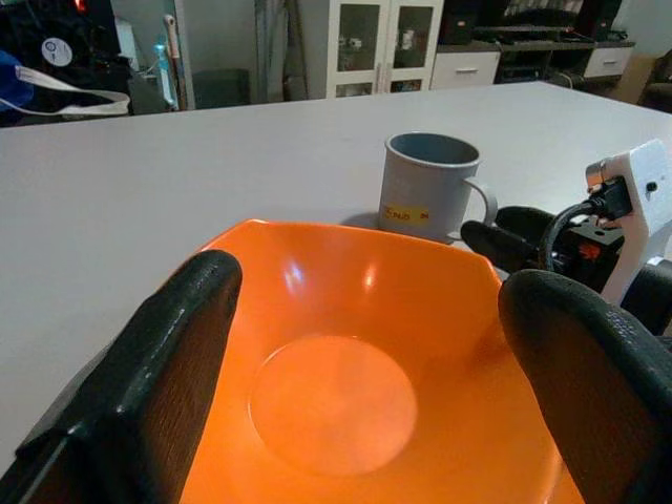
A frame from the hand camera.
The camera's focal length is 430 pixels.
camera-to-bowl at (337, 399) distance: 0.222m
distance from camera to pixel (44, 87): 0.688m
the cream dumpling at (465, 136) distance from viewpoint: cream dumpling not found
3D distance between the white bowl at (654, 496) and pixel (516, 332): white bowl not found
